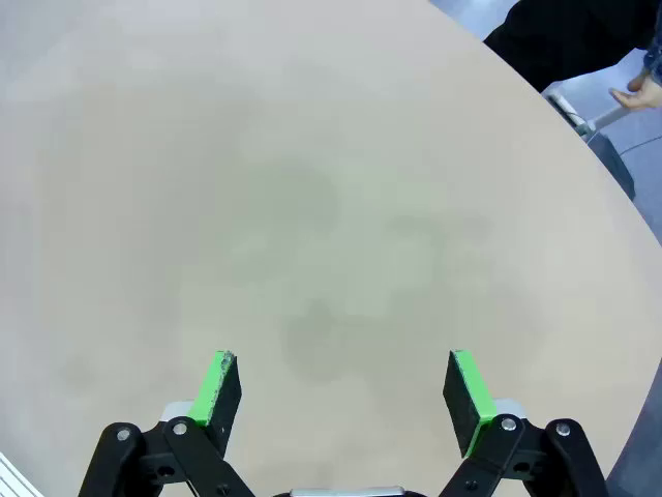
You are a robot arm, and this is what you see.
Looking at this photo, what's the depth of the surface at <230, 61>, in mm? 267
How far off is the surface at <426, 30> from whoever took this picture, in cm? 30.2
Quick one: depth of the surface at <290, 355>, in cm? 24.9
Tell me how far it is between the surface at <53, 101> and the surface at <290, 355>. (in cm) 29.2
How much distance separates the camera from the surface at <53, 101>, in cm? 23.8
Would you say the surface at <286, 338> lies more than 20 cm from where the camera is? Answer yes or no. Yes
